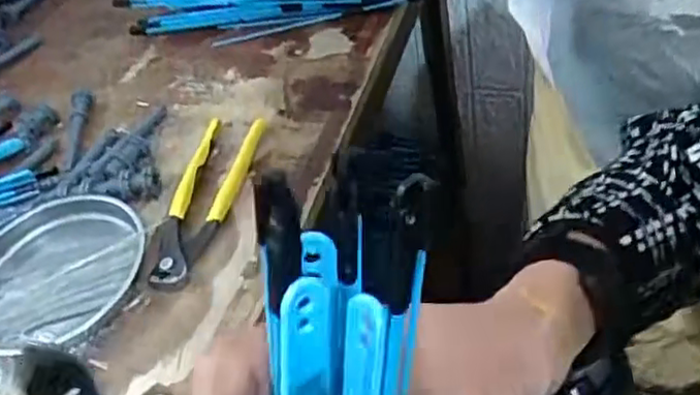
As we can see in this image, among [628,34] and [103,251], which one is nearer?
[103,251]

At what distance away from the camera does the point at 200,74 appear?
67.1 cm

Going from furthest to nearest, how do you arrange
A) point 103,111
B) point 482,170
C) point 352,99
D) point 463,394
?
point 482,170
point 103,111
point 352,99
point 463,394

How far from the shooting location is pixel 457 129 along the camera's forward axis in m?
1.080

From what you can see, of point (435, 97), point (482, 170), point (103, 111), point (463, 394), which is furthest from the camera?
point (482, 170)

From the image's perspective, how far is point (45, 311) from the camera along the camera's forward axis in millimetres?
495

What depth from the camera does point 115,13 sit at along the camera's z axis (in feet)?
2.324

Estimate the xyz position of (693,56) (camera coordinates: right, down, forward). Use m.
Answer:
(0.347, -0.142, 0.679)

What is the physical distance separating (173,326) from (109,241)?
0.098 metres

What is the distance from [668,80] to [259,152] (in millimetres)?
496

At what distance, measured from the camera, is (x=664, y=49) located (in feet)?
2.357

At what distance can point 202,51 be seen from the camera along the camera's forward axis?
0.700 m

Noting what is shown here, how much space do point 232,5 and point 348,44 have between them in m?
0.134

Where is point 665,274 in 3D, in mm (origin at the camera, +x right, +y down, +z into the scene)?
(147, 36, 319)

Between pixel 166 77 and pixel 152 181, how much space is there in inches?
6.57

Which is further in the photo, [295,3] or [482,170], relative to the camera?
[482,170]

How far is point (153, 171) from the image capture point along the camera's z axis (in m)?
0.563

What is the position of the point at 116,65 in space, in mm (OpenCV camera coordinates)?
(-236, -134, 699)

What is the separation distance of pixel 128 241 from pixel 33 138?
0.601 ft

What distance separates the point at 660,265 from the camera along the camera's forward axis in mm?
313

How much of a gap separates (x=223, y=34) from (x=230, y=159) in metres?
0.196

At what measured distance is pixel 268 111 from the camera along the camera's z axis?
0.606 meters

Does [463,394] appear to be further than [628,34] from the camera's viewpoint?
No
